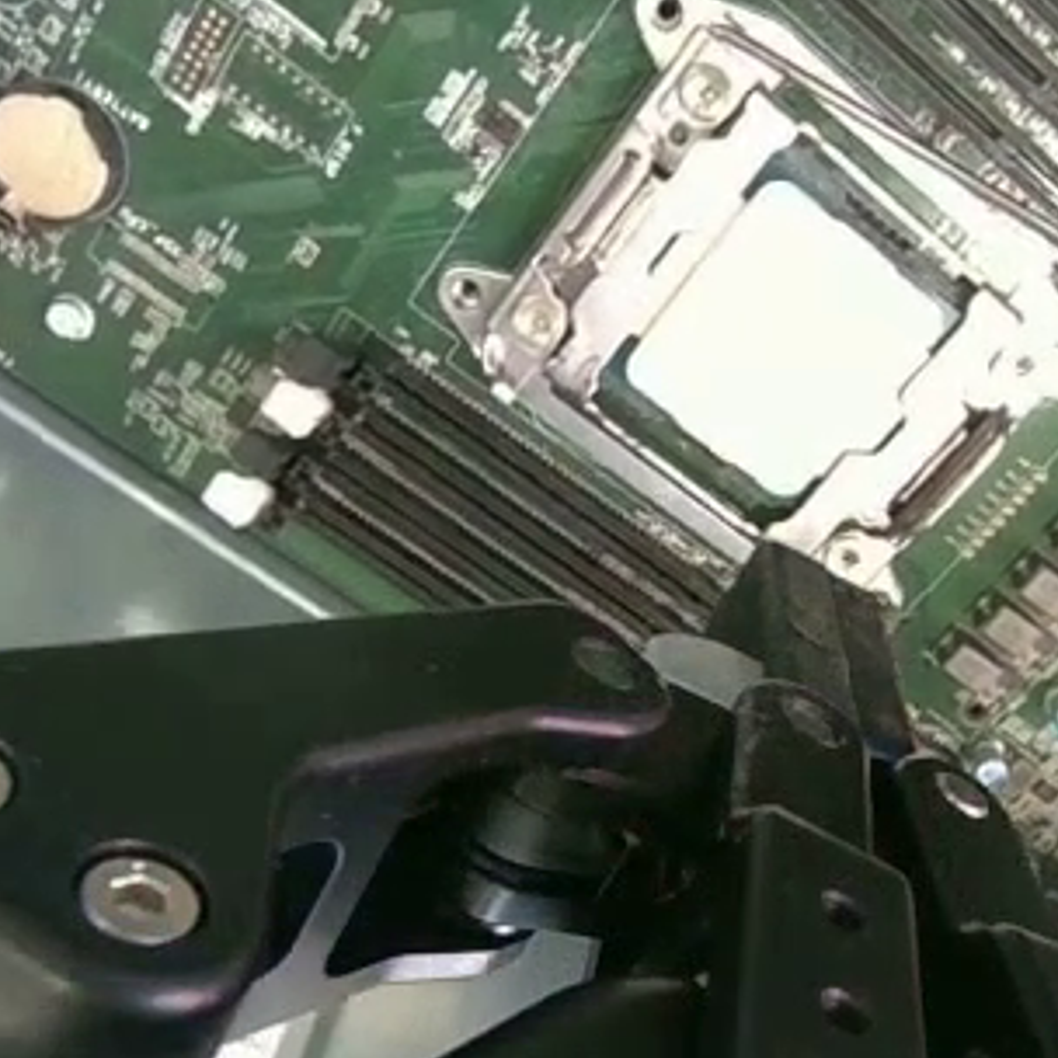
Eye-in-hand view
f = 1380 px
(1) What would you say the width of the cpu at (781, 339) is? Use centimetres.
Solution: About 4.3 cm.
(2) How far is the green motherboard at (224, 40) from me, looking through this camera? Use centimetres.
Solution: About 22.1 cm.
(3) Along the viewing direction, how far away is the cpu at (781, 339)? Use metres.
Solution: About 0.235 m.
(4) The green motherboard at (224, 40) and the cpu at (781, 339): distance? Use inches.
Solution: About 4.0 in.
